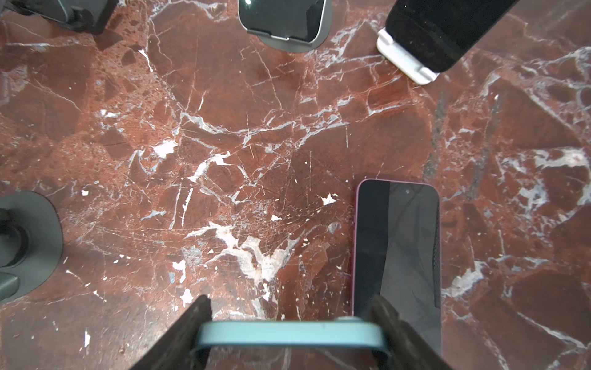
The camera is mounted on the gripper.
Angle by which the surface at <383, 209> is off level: 2°
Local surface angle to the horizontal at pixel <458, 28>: 67°
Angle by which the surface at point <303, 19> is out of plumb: 33°
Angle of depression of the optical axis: 79°
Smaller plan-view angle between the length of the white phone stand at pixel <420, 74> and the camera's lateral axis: 42°
